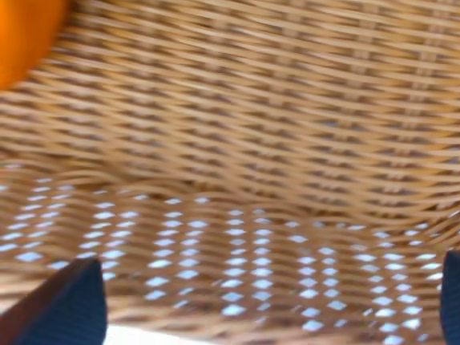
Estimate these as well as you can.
vertical error from the tool axis to the brown basket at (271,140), wrist view:
0.002 metres up
distance camera to the brown basket:
0.207 metres
